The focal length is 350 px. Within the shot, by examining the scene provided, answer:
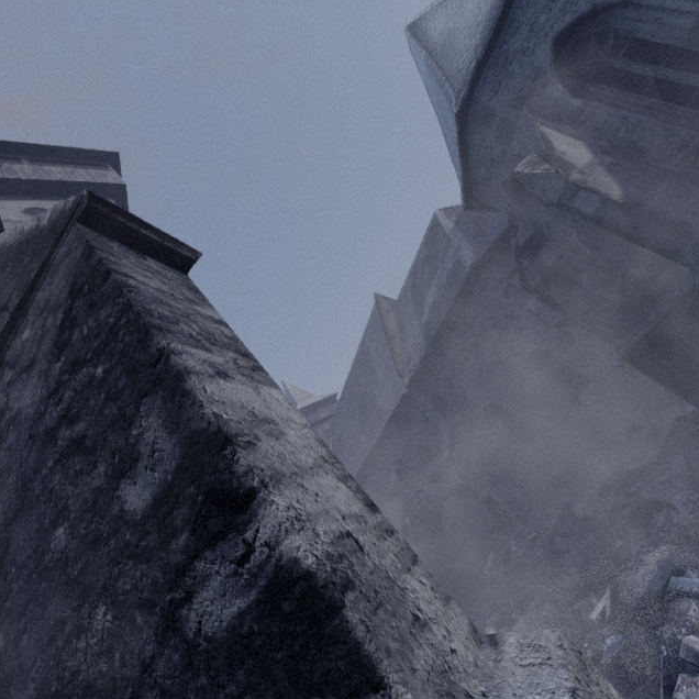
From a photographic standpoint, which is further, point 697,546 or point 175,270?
point 697,546

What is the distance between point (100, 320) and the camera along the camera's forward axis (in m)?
1.44

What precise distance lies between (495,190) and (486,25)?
3.05m

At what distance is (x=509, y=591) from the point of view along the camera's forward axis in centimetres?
921

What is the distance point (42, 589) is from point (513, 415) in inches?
545

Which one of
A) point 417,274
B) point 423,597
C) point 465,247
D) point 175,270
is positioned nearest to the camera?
point 423,597

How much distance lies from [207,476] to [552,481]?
14.6m

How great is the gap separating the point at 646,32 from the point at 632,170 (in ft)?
6.89

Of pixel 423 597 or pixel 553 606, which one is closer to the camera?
pixel 423 597

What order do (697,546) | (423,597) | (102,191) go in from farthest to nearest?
1. (102,191)
2. (697,546)
3. (423,597)

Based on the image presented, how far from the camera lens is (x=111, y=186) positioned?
9381mm

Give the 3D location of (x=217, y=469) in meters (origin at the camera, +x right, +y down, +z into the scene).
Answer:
(-0.40, 0.36, 1.06)

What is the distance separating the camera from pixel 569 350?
1104 centimetres

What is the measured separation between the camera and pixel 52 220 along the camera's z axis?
1780 mm

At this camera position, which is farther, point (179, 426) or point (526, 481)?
point (526, 481)

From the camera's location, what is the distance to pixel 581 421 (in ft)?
37.3

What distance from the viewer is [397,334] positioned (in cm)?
1883

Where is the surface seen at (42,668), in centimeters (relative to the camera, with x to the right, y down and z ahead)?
(-111, 115, 127)

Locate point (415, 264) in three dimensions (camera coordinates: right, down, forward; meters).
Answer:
(3.45, -4.40, 18.22)

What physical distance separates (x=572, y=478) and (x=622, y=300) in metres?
7.37

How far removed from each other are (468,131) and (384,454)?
15.1m

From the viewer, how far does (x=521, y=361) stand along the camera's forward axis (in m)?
12.2

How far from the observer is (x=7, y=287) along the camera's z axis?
1.87 m
